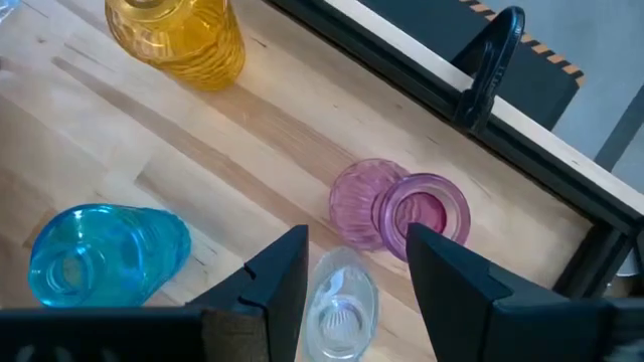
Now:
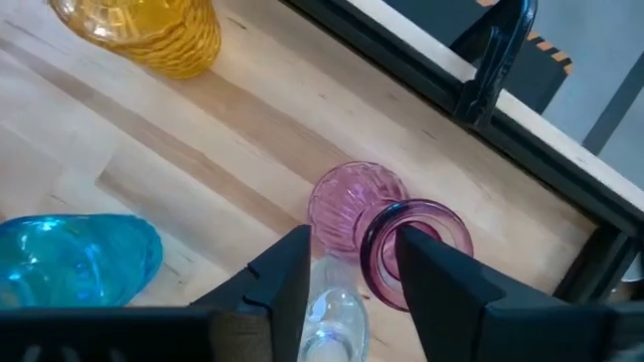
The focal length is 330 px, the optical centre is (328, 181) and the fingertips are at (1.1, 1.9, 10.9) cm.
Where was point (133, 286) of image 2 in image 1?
[167, 271]
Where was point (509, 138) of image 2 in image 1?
[505, 141]
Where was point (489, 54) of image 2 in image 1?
[484, 66]
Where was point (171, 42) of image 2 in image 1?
[205, 59]
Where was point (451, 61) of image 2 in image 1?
[451, 74]
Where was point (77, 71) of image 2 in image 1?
[123, 86]
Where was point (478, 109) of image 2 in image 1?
[474, 115]
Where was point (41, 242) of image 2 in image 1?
[97, 226]
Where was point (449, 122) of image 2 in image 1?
[450, 128]
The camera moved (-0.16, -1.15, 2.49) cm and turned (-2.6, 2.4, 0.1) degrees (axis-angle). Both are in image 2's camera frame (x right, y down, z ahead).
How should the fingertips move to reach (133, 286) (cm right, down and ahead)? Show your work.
Match in image 1: (167, 271)
Lens distortion: small
Without the rotation = (167, 271) rotated by (2.6, -2.4, -0.1) degrees = (152, 257)
Parallax in y = 257 − 286 = -29 px
Pixels from centre = 257 − 181 = 76 px
Depth = (focal length × move down − pixels from centre × move ahead) ÷ parallax = (330 × (-1.15) − 76 × 2.49) ÷ (-29) = (-379.5 − 189.24) ÷ (-29) = -568.74 ÷ (-29) = 19.6 cm
Right of the camera ≈ -11.8 cm
Down from the camera ≈ 6.3 cm
From the fingertips = (right, down, depth) − fingertips = (-11.8, 6.3, 19.6) − (1.1, 1.9, 10.9) = (-12.9, 4.4, 8.7) cm
Between the fingers? no
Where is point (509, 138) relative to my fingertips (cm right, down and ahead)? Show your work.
Match in image 1: (505, 141)
Lens distortion: small
Without the rotation = (505, 141) rotated by (2.6, -2.4, -0.1) degrees = (489, 126)
Parallax in x = 489 − 509 = -20 px
Pixels from centre = 489 − 328 = 161 px
Depth = (focal length × move right − pixels from centre × move ahead) ÷ parallax = (330 × (-0.16) − 161 × 2.49) ÷ (-20) = (-52.8 − 400.89) ÷ (-20) = -453.69 ÷ (-20) = 22.7 cm
Right of the camera ≈ 12.6 cm
Down from the camera ≈ -3.0 cm
From the fingertips = (right, down, depth) − fingertips = (12.6, -3.0, 22.7) − (1.1, 1.9, 10.9) = (11.5, -4.9, 11.8) cm
Between the fingers? no
